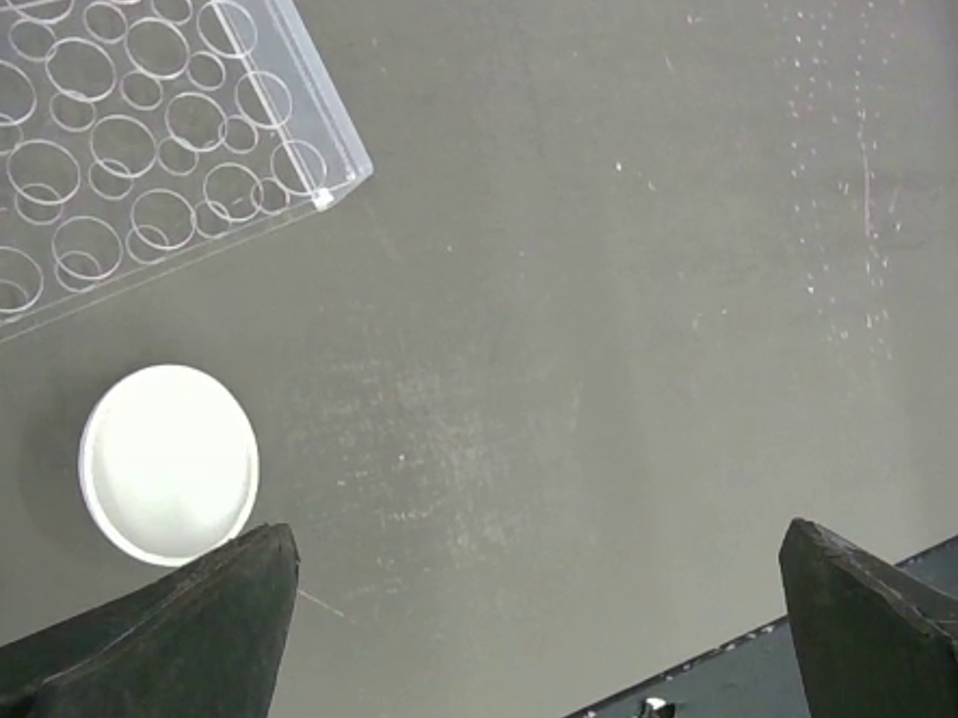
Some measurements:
Operator: If something struck the white round cup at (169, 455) on its left as seen in the photo, would the white round cup move toward the edge or the middle of the frame?
Robot: The middle
Operator: If you covered the left half of this photo with your hand, would most of the white round cup still be visible?
Robot: No
